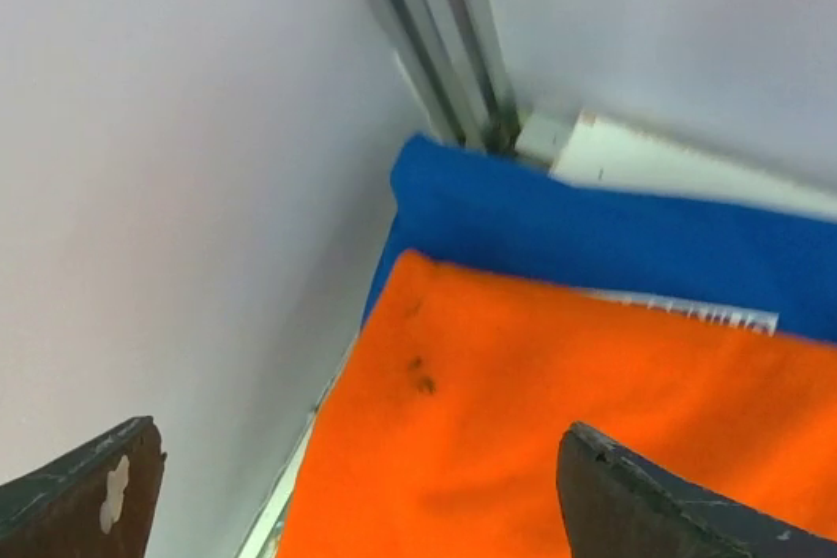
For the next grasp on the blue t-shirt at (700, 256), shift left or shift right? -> That's right.
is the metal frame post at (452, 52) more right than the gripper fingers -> Yes.
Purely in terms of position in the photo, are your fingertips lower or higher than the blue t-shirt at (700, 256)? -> The fingertips are lower in the photo.
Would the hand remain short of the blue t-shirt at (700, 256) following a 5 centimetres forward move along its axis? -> Yes.
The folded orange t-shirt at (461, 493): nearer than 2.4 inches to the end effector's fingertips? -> No.
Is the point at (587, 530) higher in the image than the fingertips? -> No.
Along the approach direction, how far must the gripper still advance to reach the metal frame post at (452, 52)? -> 20.1 centimetres along the approach axis.
